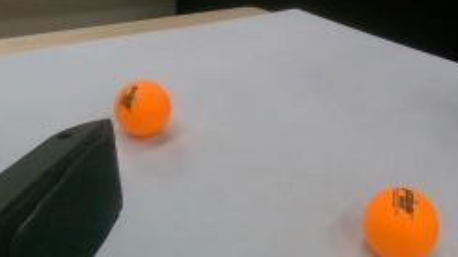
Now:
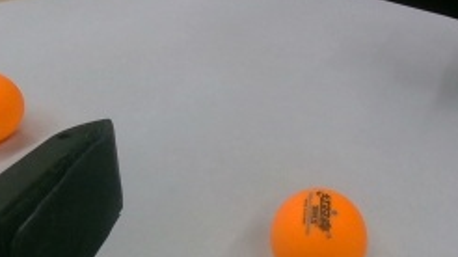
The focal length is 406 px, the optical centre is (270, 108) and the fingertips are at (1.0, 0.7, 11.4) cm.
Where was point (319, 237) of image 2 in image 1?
[404, 217]
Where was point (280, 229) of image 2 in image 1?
[372, 211]
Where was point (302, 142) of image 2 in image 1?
[379, 163]
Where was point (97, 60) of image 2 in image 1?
[210, 86]
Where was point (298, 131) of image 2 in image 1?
[376, 154]
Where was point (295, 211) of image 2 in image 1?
[385, 198]
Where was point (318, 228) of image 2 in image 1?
[404, 211]
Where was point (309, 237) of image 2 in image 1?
[397, 217]
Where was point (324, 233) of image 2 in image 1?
[409, 215]
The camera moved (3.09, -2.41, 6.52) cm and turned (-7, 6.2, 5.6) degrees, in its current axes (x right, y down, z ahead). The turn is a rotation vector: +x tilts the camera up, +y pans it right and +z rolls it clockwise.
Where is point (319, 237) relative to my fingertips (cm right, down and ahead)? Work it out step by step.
Match in image 1: (404, 217)
Lens distortion: small
With the camera's turn undone = (404, 217) rotated by (7, -6.2, -5.6) degrees = (361, 152)
Parallax in y = 152 - 237 = -85 px
Pixels from centre = 152 - 108 = 44 px
Depth = (focal length * move down - pixels from centre * move ahead) / parallax = (406 * (-2.41) - 44 * 6.52) / (-85) = (-978.46 - 286.88) / (-85) = -1265.34 / (-85) = 14.9 cm
Right of the camera = (x - centre x) * depth / focal length = (319 - 270) * 14.9 / 406 = 1.8 cm
Down from the camera = (y - centre y) * depth / focal length = (237 - 108) * 14.9 / 406 = 4.7 cm
Offset = (right, down, depth) - fingertips = (1.8, 4.7, 14.9) - (1.0, 0.7, 11.4) = (0.8, 4.0, 3.5) cm
Between the fingers? no
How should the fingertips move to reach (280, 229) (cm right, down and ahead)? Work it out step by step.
Match in image 1: (372, 211)
Lens distortion: small
With the camera's turn undone = (372, 211) rotated by (7, -6.2, -5.6) degrees = (331, 150)
Parallax in y = 150 - 229 = -79 px
Pixels from centre = 150 - 108 = 42 px
Depth = (focal length * move down - pixels from centre * move ahead) / parallax = (406 * (-2.41) - 42 * 6.52) / (-79) = (-978.46 - 273.84) / (-79) = -1252.3 / (-79) = 15.9 cm
Right of the camera = (x - centre x) * depth / focal length = (280 - 270) * 15.9 / 406 = 0.4 cm
Down from the camera = (y - centre y) * depth / focal length = (229 - 108) * 15.9 / 406 = 4.7 cm
Offset = (right, down, depth) - fingertips = (0.4, 4.7, 15.9) - (1.0, 0.7, 11.4) = (-0.6, 4.0, 4.5) cm
Between the fingers? no
